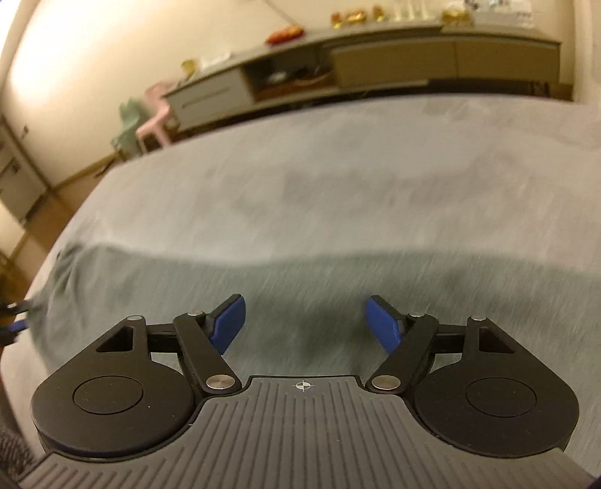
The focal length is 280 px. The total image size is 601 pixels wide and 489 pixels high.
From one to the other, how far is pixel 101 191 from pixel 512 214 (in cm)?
85.3

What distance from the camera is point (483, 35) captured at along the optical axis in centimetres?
79.2

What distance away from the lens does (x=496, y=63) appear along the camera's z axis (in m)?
0.856

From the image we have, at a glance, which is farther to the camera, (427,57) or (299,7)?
(299,7)

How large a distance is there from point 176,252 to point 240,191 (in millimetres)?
110

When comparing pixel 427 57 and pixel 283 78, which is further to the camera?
pixel 283 78

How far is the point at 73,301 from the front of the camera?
327 mm

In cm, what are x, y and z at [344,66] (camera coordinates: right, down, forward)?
(17.0, -81.6, 111.9)

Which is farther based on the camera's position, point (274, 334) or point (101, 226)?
point (101, 226)

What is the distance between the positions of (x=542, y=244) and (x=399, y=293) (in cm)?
13.8

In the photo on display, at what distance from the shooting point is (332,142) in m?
0.354

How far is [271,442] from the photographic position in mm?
43

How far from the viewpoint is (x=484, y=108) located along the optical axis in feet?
1.039

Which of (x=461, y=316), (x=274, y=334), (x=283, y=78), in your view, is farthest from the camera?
(x=283, y=78)

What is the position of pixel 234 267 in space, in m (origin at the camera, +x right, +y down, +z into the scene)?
(-0.070, 0.025, 0.263)

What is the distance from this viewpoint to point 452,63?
946mm

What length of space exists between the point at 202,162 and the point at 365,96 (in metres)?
1.172

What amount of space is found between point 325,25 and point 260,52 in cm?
41.3

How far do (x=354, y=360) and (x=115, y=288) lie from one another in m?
0.318

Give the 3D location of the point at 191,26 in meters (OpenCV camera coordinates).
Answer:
(-0.787, -1.455, 1.367)

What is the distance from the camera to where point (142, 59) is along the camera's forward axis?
1613 millimetres

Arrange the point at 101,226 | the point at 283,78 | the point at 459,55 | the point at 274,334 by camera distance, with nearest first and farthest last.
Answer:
the point at 274,334 < the point at 101,226 < the point at 459,55 < the point at 283,78

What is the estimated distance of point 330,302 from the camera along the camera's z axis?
210 mm
